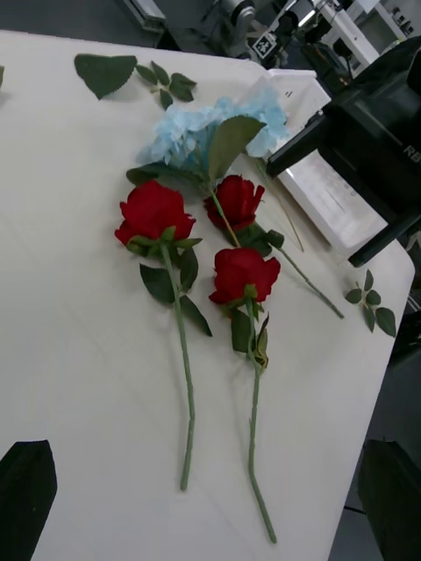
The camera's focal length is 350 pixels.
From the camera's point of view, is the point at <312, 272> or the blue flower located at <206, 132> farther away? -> point at <312, 272>
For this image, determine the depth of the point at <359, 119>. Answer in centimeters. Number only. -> 25.5
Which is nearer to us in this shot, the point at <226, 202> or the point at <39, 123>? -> point at <39, 123>
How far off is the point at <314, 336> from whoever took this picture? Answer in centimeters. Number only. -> 52.3
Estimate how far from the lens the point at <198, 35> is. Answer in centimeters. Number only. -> 231.0
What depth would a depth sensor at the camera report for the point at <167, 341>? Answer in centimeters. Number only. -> 36.5
